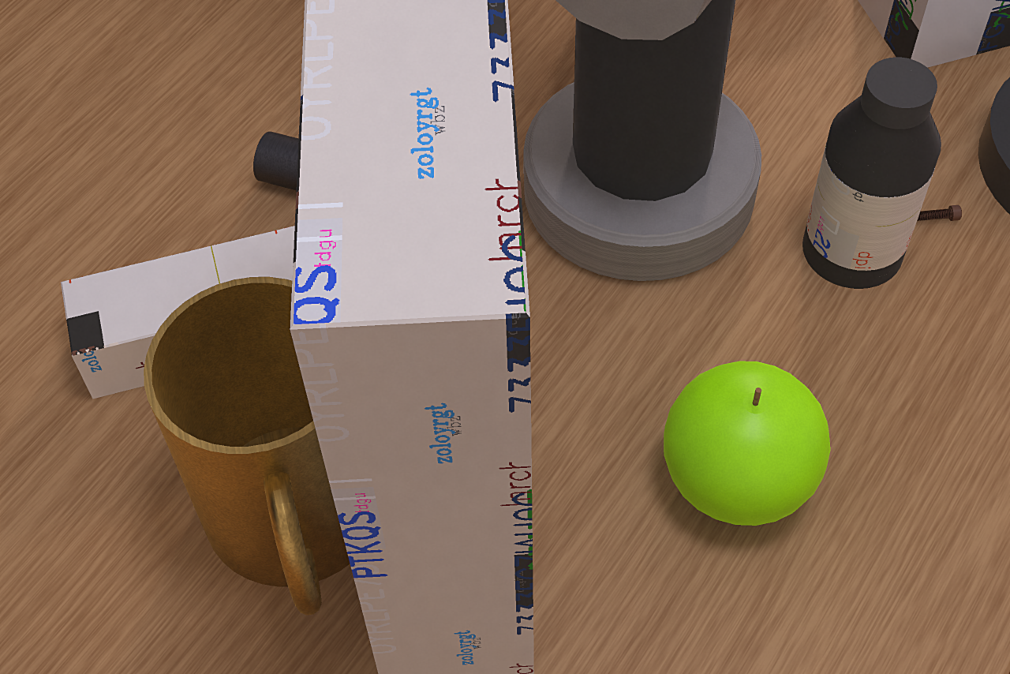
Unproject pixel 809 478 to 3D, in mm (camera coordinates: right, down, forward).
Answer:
(125, 58, 586)

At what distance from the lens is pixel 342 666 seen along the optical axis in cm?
59.1

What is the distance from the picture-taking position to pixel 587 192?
68.6cm

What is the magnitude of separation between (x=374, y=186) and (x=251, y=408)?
11.93 inches

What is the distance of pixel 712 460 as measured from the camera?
0.580 m

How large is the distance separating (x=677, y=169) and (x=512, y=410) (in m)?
0.335

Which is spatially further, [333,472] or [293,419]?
[293,419]

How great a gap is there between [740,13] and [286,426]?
0.355 metres

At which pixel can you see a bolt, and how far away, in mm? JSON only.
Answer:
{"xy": [940, 214], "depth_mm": 711}

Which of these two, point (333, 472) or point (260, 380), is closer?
point (333, 472)

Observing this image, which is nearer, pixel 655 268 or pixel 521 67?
pixel 655 268

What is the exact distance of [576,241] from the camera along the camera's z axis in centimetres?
68.5

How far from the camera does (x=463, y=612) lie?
45.8cm

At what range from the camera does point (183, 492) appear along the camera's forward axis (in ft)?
2.095

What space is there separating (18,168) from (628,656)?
0.408 meters

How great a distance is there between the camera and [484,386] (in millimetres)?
347

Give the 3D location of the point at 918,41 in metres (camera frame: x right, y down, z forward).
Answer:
(0.218, -0.156, 0.753)

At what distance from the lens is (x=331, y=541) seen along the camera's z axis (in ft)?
1.939
